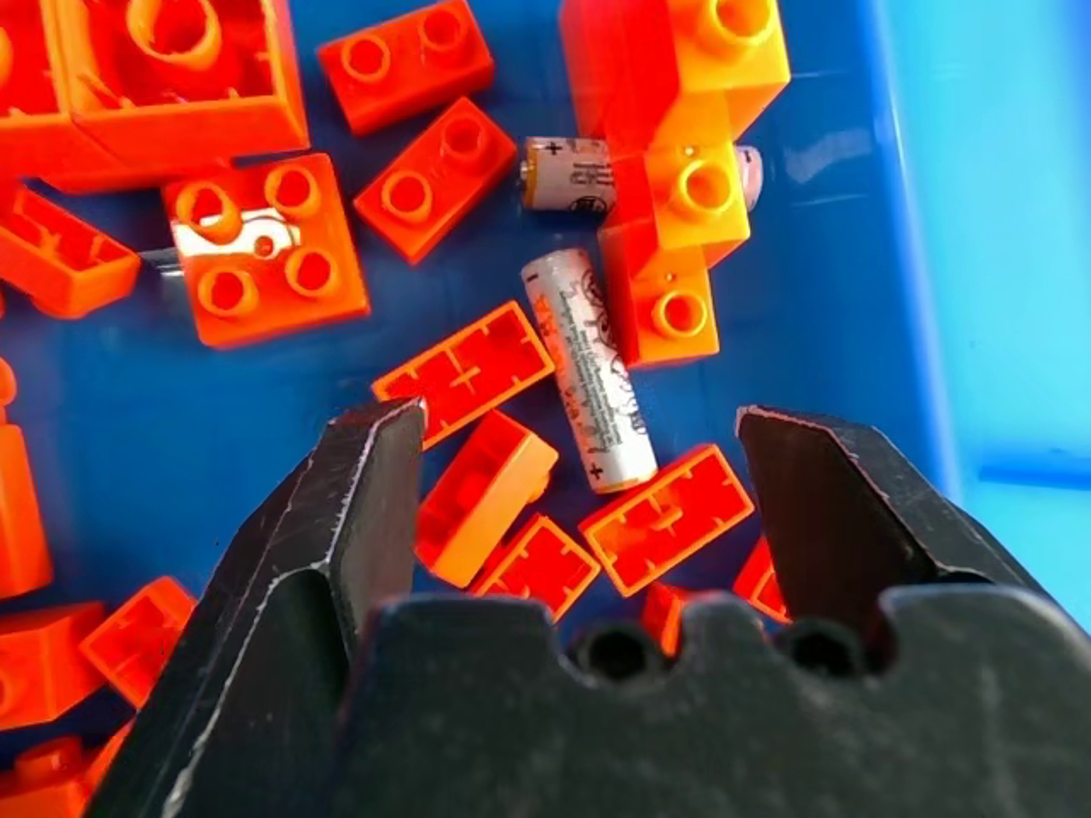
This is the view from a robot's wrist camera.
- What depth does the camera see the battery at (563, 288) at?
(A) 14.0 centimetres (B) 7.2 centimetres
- A
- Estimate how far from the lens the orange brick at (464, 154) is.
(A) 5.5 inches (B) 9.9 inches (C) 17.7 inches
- A
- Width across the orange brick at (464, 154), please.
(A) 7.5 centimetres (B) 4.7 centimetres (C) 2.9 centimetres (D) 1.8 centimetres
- D
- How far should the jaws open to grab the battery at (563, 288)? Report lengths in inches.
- 0.6 inches
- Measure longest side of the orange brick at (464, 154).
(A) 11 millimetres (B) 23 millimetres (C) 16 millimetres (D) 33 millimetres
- D
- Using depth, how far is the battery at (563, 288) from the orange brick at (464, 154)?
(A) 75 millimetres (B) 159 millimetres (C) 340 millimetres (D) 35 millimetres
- D
